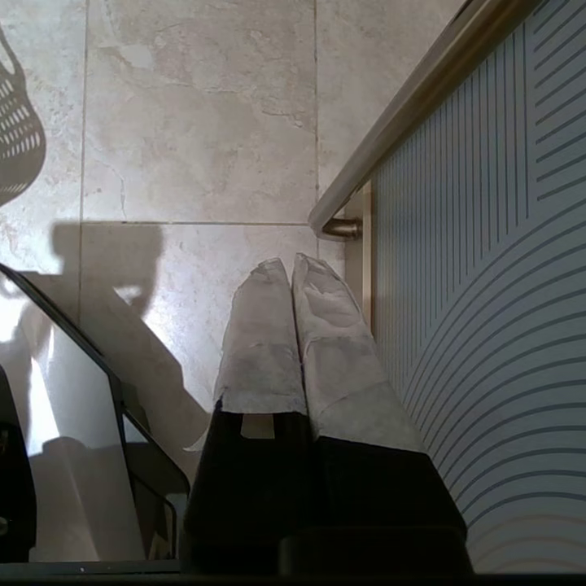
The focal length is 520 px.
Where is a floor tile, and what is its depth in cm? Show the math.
Pixel: (202, 67)
Opposite edges: (86, 111), (314, 111)
Apparent size = 314 - 86 = 228 px
Real size ~ 32.2 cm
Depth = focal length * real size / apparent size = 520 * 32.2 / 228 = 73.4 cm
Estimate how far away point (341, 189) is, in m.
0.481
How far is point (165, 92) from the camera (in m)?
0.740
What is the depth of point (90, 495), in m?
0.475
